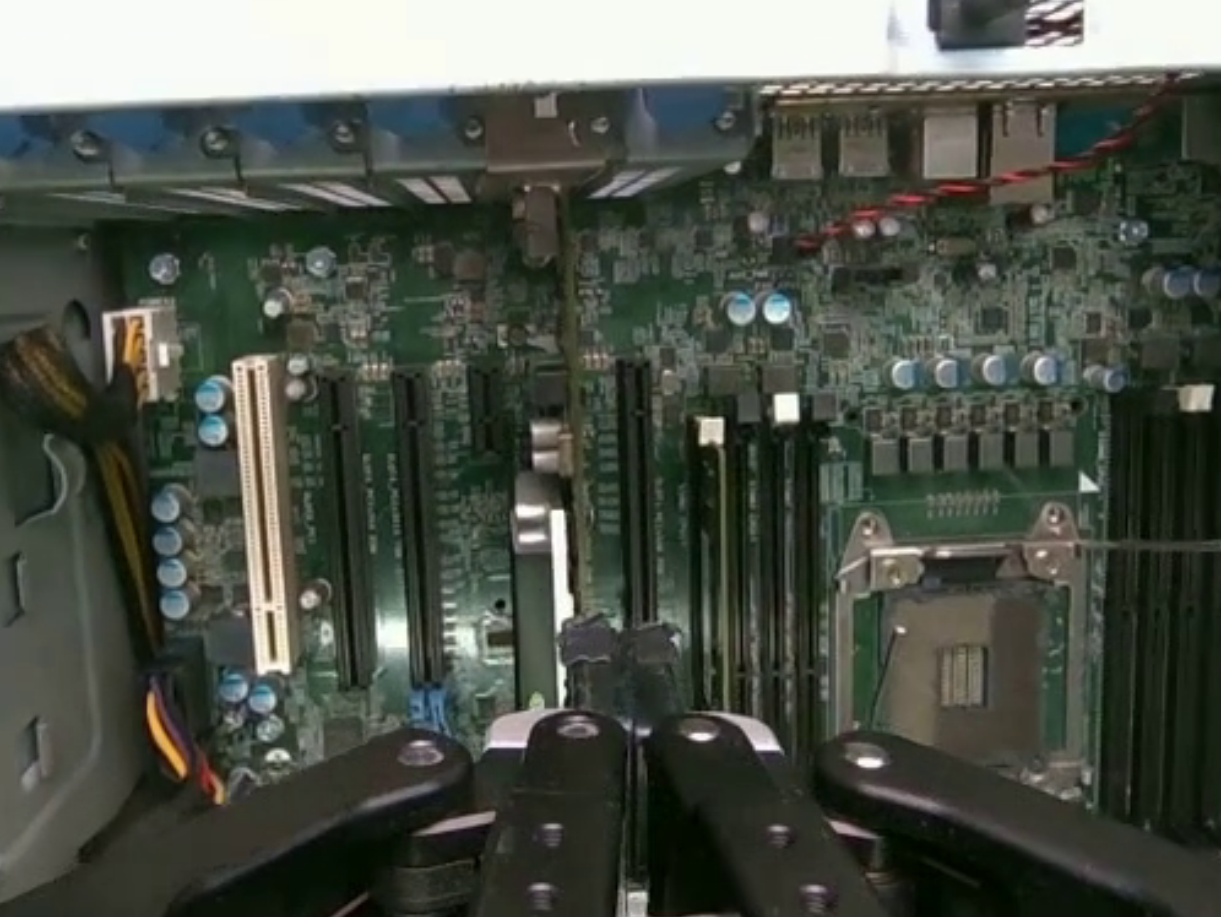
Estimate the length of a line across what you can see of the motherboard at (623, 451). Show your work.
Actual size ~ 28.9 cm
Endpoints: (148, 451), (1158, 451)
Apparent size = 1158 - 148 = 1010 px
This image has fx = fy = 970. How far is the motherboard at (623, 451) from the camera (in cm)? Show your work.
Distance from the camera = focal length * actual size / apparent size = 970 * 28.9 / 1010 = 27.8 cm
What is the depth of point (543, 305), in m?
0.268
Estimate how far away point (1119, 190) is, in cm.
27.3
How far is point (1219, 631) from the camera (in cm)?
28.8
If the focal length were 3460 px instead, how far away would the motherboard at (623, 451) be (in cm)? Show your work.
Distance from the camera = focal length * actual size / apparent size = 3460 * 28.9 / 1010 = 99.0 cm
